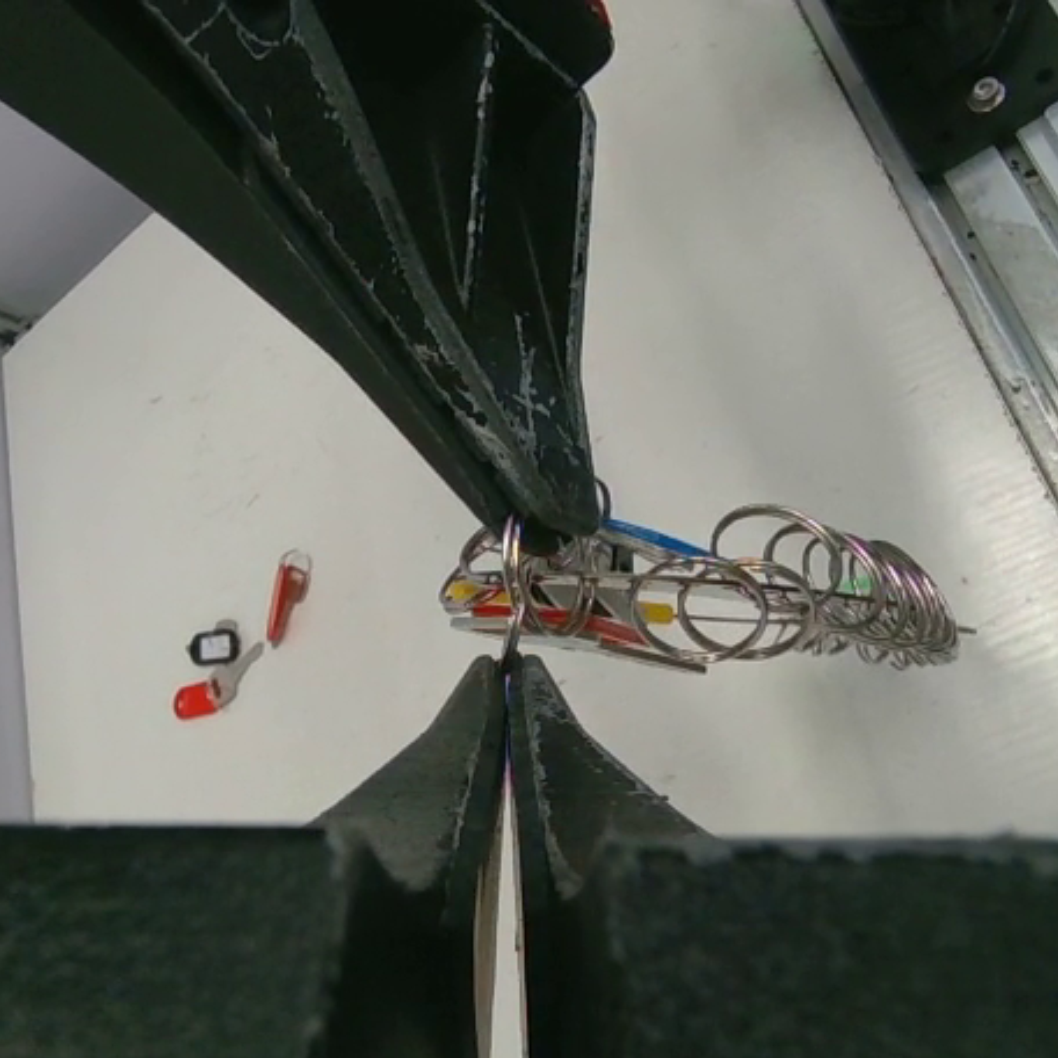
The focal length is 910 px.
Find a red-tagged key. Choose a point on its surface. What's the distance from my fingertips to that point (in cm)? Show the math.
Where the fingertips would meet: pixel (512, 676), depth ≈ 14.9 cm
Red-tagged key: pixel (291, 581), depth ≈ 56.4 cm
Ahead = object depth − fingertip depth = 56.4 − 14.9 = 41.5 cm
Right of the fingertips ≈ -13.6 cm
Down from the fingertips ≈ -0.9 cm
Total distance = √(ahead² + right² + down²) = √(41.5² + (-13.6)² + (-0.9)²) = 43.7 cm
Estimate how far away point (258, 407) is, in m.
0.617
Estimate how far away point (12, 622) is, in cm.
75.7
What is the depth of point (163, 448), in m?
0.671
